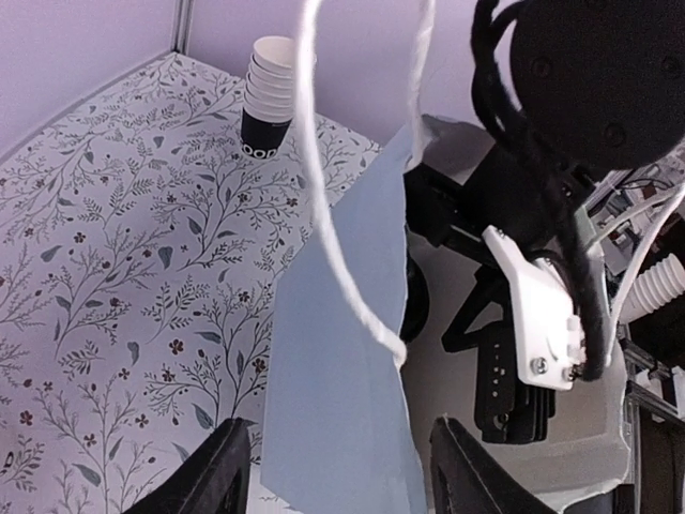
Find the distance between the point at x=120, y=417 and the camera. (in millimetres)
Maybe 304 mm.
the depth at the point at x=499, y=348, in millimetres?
It's about 136 mm away.
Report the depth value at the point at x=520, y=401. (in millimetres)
The point at x=520, y=401 sits about 121 mm away.
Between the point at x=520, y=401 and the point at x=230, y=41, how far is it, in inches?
33.6 in or so.
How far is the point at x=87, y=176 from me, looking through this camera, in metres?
The depth is 0.445 m.
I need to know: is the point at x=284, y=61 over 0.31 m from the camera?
Yes
